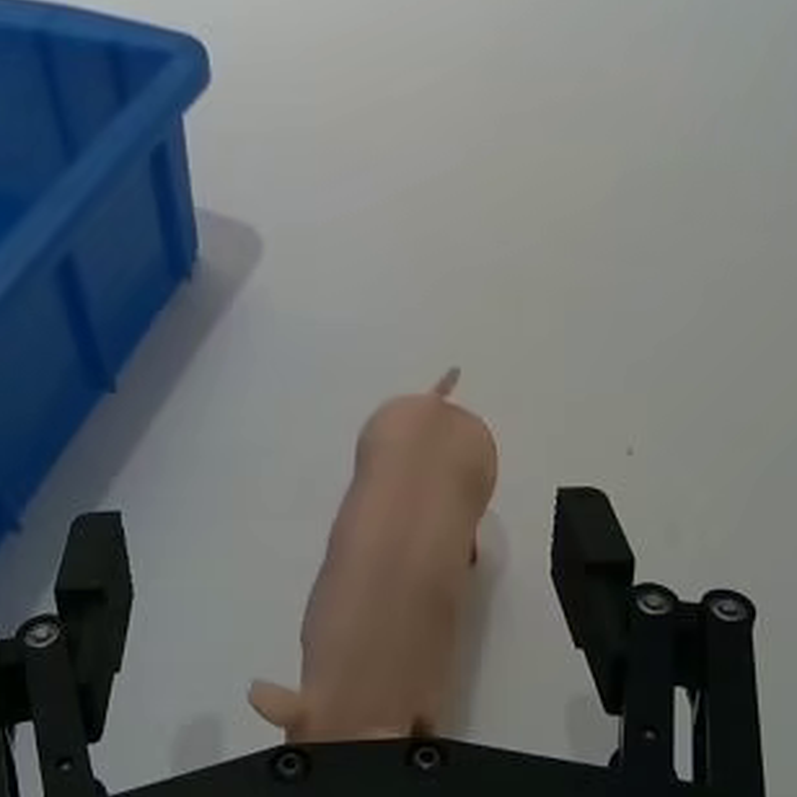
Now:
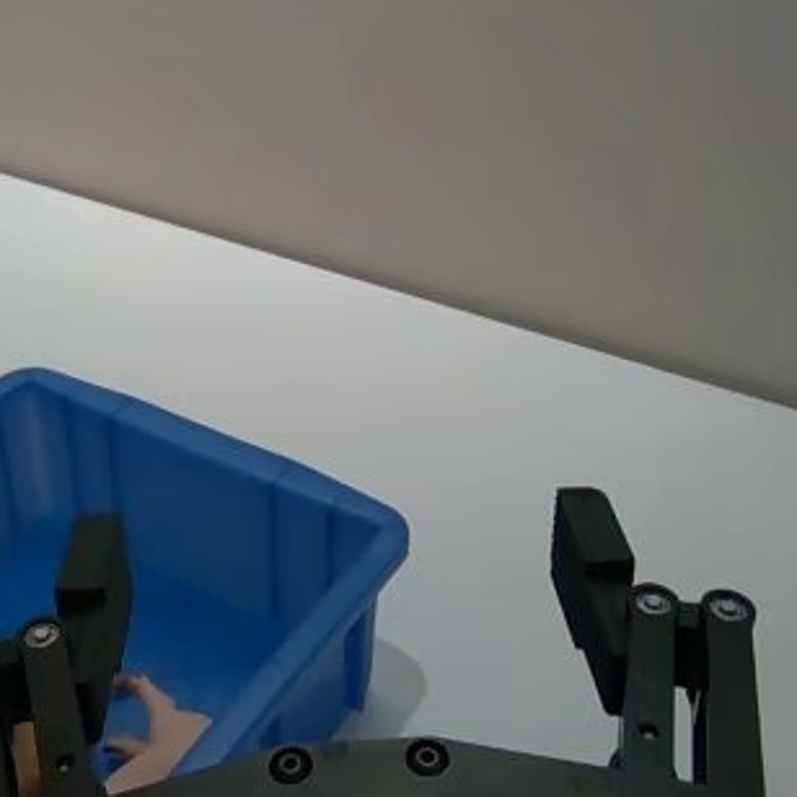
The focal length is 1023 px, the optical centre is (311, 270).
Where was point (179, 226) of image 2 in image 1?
out of view
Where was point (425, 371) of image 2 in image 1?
out of view
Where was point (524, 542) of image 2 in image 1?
[359, 95]
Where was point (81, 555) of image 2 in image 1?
on the gripper
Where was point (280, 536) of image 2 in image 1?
[64, 99]
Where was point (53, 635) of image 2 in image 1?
on the gripper
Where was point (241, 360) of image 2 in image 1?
out of view
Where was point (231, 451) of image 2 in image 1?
out of view
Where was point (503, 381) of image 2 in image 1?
out of view
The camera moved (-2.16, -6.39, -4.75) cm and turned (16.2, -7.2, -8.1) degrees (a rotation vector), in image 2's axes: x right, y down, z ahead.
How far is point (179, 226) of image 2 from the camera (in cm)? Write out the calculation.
Match in image 1: out of view, so can't triangulate
Estimated depth ≈ 69.6 cm
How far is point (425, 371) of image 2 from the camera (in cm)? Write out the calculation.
Match in image 1: out of view, so can't triangulate
Estimated depth ≈ 53.4 cm
